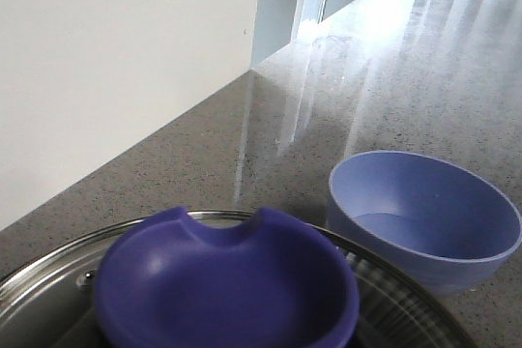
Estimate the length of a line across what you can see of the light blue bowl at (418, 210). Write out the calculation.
True size ≈ 15.1 cm
Edge pixels: (340, 163), (502, 263)
Size in the image = sqrt((502 - 340)^2 + (263 - 163)^2) = 190 px
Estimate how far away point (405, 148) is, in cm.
59.4
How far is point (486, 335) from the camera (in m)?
0.364
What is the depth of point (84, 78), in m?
0.428
